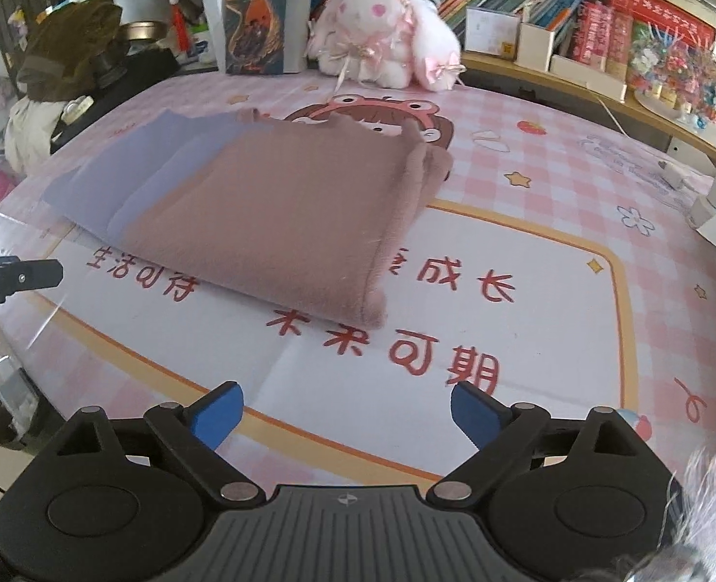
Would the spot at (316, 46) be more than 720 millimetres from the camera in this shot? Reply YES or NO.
NO
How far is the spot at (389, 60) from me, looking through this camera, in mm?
about 414 millimetres
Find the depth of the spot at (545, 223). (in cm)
about 25.9 centimetres
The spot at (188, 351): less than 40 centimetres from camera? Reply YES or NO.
YES
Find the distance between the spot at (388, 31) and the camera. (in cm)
about 38.2 centimetres
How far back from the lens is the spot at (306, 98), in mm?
about 437 millimetres
